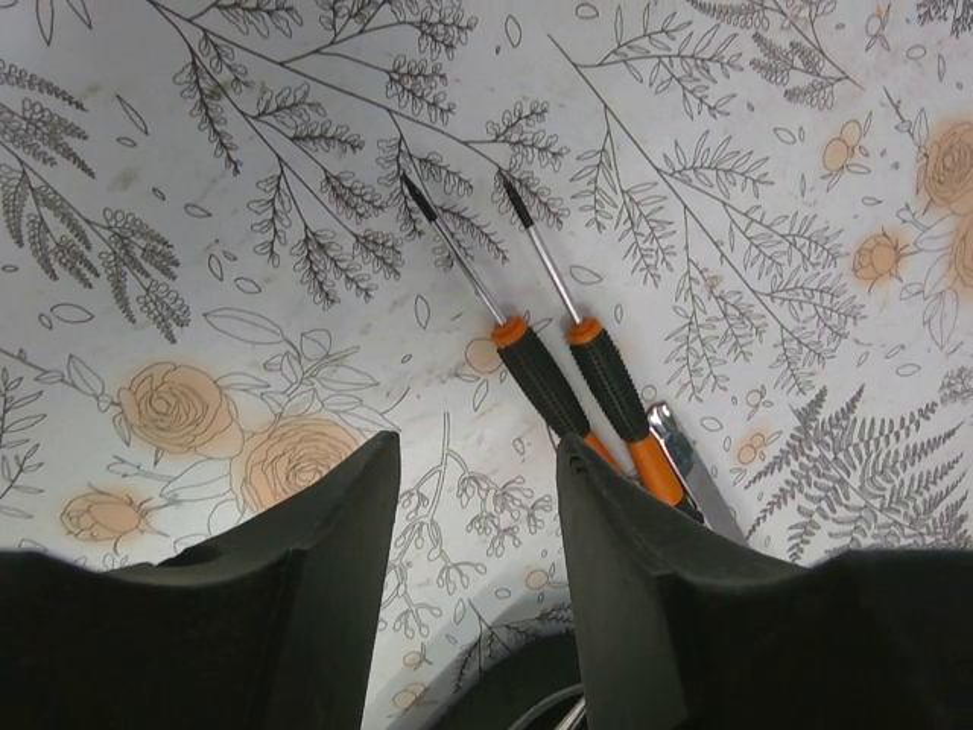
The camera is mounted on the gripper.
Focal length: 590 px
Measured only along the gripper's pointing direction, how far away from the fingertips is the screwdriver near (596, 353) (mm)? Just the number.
37
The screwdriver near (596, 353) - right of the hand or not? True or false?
true
